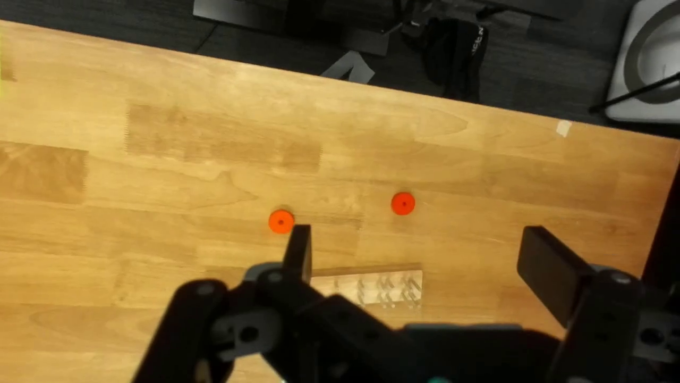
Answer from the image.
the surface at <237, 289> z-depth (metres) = 0.117
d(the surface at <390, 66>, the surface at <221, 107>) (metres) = 0.981
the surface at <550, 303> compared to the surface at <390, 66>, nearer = surface at <550, 303>
